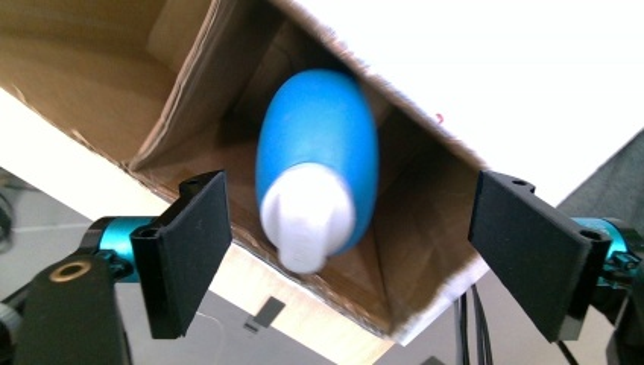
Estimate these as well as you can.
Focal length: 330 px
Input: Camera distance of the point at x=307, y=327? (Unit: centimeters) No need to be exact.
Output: 39
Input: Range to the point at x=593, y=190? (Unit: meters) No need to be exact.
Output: 0.37
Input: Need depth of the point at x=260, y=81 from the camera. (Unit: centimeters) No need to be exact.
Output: 30
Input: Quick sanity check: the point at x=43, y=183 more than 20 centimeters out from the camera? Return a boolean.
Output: true
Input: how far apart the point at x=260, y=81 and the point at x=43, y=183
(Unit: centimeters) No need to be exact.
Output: 25
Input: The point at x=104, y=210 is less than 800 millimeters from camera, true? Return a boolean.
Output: true
